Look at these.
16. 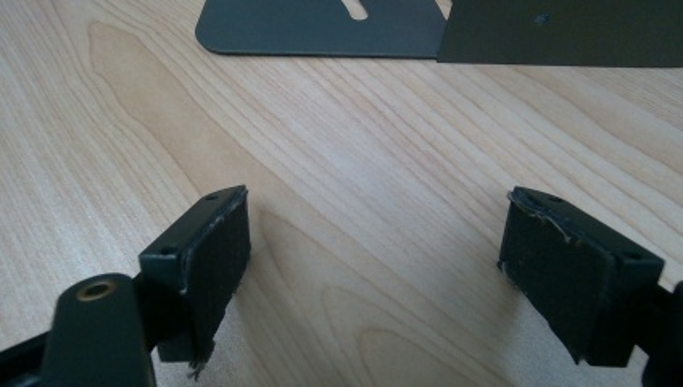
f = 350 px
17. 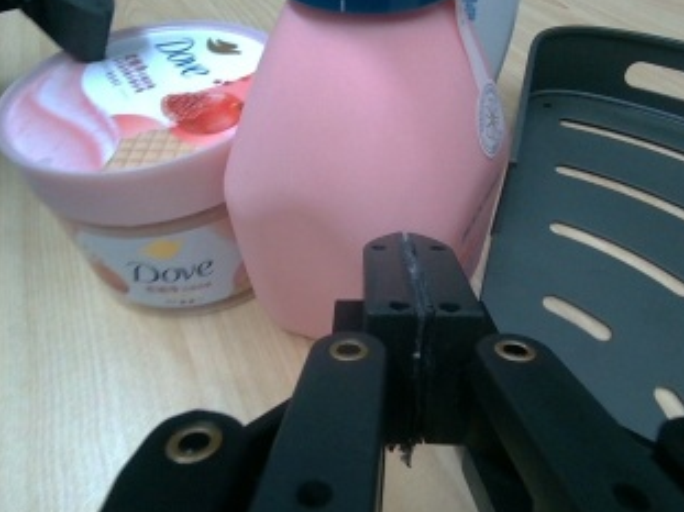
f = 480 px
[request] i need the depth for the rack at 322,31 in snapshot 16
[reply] Approx. 14.9 cm
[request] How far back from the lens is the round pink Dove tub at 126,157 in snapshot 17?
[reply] Approx. 13.8 cm
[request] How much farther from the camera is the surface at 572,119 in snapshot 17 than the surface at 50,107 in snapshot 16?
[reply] 11.7 cm
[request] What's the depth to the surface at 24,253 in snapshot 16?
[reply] Approx. 10.5 cm
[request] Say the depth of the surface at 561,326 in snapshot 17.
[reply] Approx. 16.8 cm
